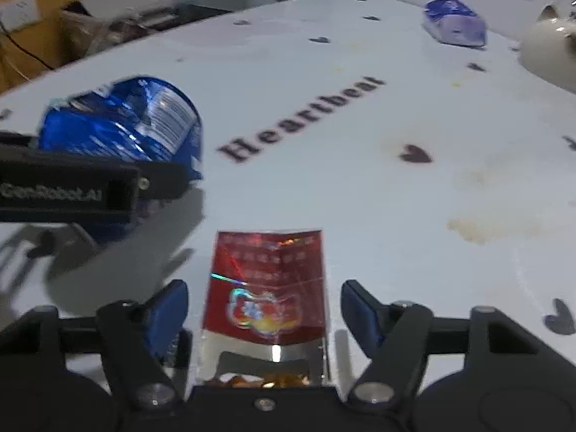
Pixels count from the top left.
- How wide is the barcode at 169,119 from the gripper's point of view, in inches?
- 1.1 in
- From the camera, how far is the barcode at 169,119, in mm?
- 204 mm
